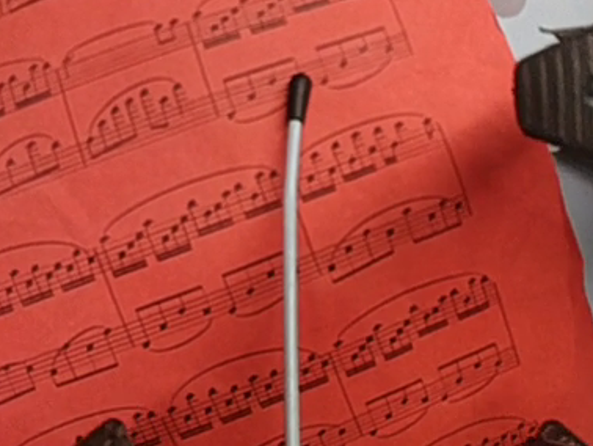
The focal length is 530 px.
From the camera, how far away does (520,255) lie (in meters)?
0.141

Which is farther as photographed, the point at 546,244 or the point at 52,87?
the point at 546,244

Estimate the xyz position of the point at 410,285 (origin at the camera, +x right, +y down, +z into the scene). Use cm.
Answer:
(3.0, 1.7, 13.7)

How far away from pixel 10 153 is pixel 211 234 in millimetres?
56

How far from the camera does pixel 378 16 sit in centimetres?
13.3

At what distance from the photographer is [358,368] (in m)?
0.136

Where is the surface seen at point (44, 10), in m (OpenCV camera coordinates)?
(-0.066, -0.054, 0.119)

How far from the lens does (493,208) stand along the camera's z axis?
0.457 ft

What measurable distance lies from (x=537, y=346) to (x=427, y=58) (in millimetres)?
89

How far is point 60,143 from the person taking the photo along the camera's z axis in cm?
12.2

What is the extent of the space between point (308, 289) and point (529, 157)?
0.073m

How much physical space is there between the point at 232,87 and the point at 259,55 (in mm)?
11

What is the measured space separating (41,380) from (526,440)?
13.8cm

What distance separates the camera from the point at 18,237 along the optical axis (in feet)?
0.397

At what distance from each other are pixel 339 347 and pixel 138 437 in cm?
5.8

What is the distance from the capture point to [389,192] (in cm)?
13.5

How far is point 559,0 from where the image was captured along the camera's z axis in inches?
5.69

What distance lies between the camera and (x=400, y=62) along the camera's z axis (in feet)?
0.441

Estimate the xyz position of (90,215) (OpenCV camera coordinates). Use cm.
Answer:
(-5.1, -0.1, 12.4)
